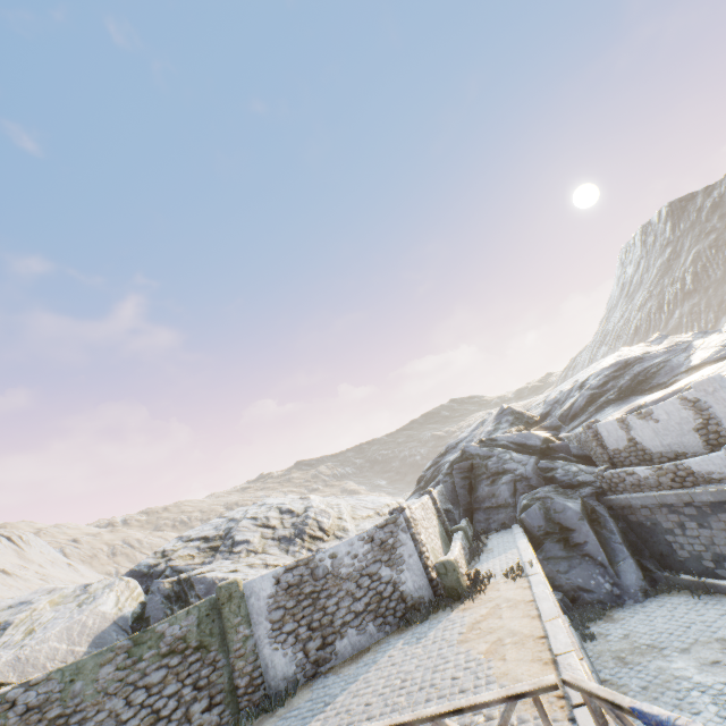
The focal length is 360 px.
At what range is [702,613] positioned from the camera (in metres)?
11.7

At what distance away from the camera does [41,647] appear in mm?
10945

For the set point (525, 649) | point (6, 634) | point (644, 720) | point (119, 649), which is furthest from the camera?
point (6, 634)

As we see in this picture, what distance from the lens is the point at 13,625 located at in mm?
11859

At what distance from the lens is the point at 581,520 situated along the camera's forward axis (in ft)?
52.5

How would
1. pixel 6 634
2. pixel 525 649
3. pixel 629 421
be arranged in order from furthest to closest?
pixel 629 421, pixel 6 634, pixel 525 649

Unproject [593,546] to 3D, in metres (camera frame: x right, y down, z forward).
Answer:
(9.82, 7.79, 15.44)

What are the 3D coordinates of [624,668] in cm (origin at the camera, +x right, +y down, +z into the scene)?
(774, 905, 1075)

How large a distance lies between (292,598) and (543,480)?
1403 cm

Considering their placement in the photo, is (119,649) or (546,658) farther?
(119,649)

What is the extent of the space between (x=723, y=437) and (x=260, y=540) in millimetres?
19479

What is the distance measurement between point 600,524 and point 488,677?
12.2 m

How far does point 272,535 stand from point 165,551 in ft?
18.9

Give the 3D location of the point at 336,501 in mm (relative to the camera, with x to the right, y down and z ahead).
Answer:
(-1920, 10007, 26141)

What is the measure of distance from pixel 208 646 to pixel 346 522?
427 inches

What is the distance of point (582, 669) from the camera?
19.2ft

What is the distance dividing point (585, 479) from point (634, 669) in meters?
8.28

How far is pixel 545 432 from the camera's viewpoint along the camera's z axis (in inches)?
869

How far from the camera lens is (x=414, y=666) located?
850cm

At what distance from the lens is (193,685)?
376 inches

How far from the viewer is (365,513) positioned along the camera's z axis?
24.1 meters
